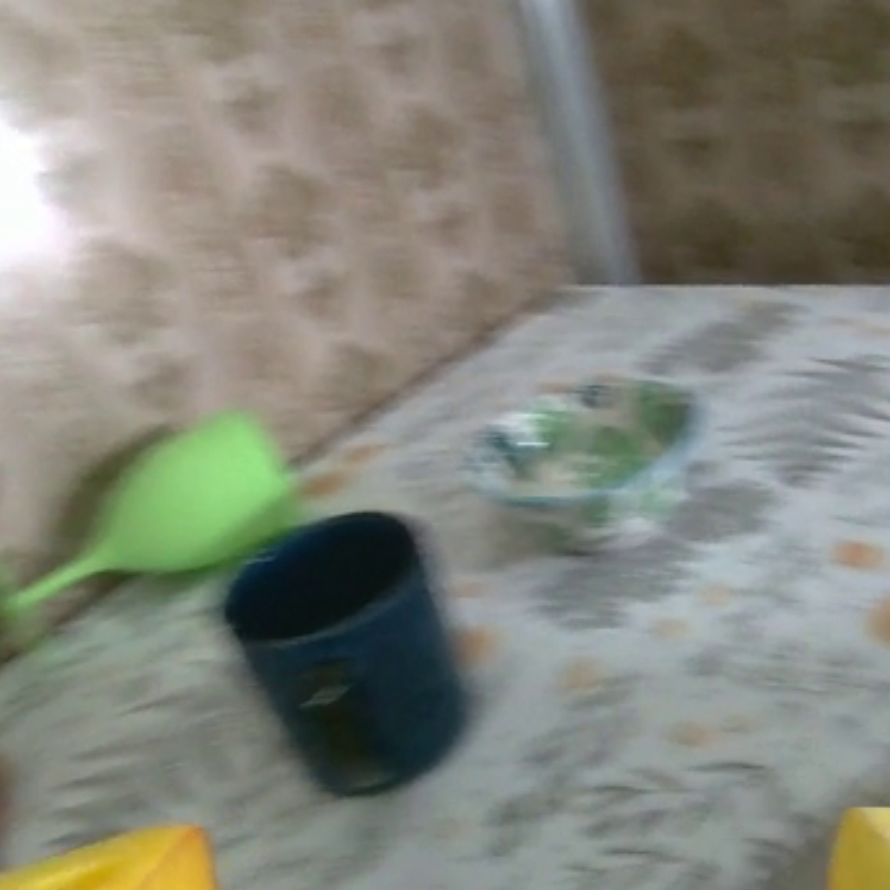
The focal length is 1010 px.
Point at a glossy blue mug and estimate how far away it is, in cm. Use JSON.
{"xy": [342, 663], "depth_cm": 36.4}
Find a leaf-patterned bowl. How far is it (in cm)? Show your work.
Location: (588, 464)
Edges: (466, 464), (686, 464)
Apparent size = 686 − 466 = 220 px
Physical size ≈ 11.5 cm
Distance = focal length × physical size ÷ apparent size = 1010 × 11.5 ÷ 220 = 52.8 cm
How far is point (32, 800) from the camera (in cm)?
46.8
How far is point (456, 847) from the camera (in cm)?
37.3
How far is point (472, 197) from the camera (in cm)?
82.8
